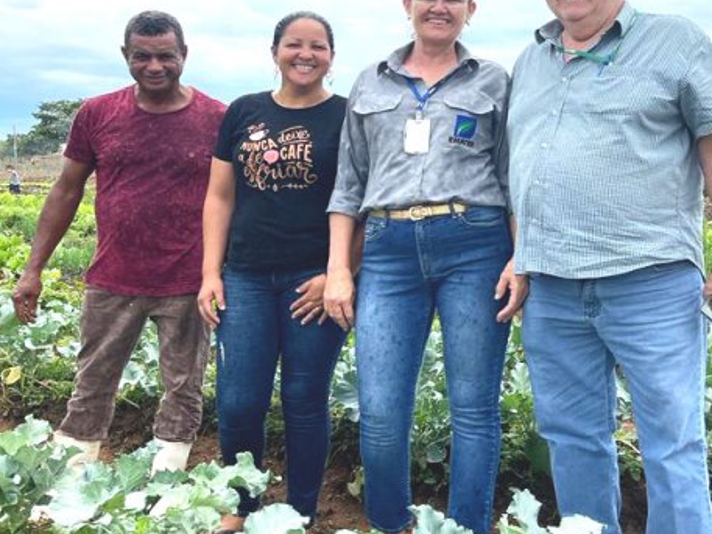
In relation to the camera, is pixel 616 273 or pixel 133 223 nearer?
pixel 616 273

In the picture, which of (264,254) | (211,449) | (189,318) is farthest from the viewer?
(211,449)

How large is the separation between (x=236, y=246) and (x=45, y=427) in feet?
2.48

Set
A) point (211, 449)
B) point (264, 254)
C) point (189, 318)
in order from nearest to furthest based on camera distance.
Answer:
1. point (264, 254)
2. point (189, 318)
3. point (211, 449)

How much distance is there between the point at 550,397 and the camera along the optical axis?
97.5 inches

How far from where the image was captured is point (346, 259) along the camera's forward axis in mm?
2727

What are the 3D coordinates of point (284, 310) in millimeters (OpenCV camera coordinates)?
(-220, 134, 2849)

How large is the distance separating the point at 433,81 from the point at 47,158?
4969 centimetres

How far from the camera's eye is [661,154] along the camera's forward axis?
7.44 ft

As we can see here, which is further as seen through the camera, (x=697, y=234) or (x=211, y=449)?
(x=211, y=449)

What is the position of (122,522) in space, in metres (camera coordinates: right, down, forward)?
(-0.55, 0.61, 2.21)

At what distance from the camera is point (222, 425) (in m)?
3.00

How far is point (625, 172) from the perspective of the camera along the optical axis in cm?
226

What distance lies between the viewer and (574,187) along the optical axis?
2.30 m

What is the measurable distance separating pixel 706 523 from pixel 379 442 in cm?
91

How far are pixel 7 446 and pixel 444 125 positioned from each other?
4.80 feet

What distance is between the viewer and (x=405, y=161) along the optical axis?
2568mm

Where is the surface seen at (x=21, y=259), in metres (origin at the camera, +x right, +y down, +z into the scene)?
(-3.38, -0.08, 9.46)

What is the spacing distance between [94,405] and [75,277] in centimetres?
595

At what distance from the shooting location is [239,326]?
2.85 meters

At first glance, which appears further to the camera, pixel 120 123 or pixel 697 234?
pixel 120 123

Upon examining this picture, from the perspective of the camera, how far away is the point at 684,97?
2230mm

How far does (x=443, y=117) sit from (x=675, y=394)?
964 millimetres
